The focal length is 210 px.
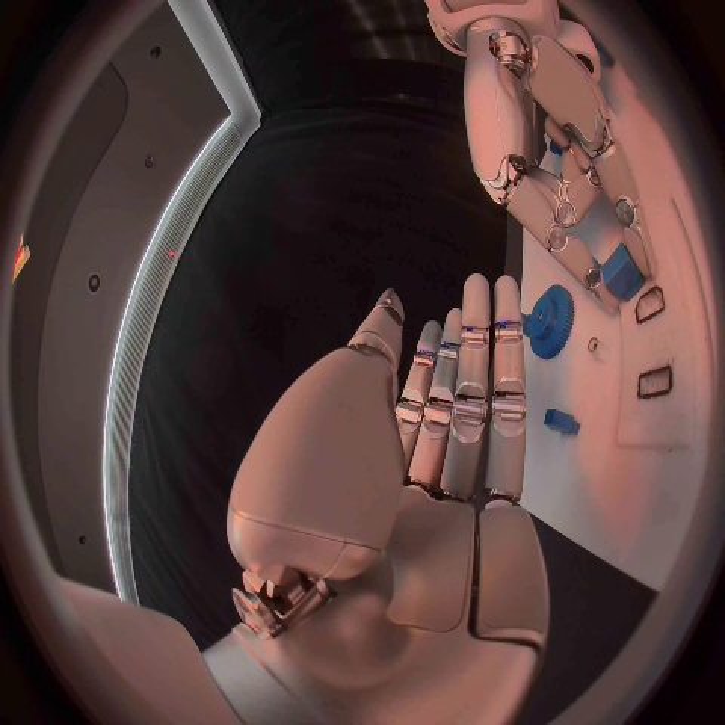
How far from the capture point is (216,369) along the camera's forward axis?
708mm

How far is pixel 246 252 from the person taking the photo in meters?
0.756

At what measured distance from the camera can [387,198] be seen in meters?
0.668

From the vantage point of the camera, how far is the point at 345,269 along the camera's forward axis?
0.657m

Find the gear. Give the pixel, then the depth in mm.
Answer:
(550, 319), 144 mm

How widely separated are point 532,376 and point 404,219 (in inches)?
24.56

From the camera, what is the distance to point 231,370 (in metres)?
0.693

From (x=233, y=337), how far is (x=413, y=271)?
2.270ft

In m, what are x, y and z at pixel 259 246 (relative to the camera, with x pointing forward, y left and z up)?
(0.747, 0.452, 0.395)

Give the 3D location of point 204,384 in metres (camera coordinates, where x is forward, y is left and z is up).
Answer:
(0.711, 0.682, -0.068)

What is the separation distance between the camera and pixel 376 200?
674mm

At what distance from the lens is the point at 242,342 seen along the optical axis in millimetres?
700

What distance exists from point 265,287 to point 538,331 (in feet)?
2.651

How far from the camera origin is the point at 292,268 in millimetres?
698

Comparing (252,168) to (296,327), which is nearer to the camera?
(296,327)

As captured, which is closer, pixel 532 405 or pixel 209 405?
pixel 532 405

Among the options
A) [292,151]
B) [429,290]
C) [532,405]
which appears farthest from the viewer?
[292,151]

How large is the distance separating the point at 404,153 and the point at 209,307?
39.61 inches

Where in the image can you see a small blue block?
(559, 423)
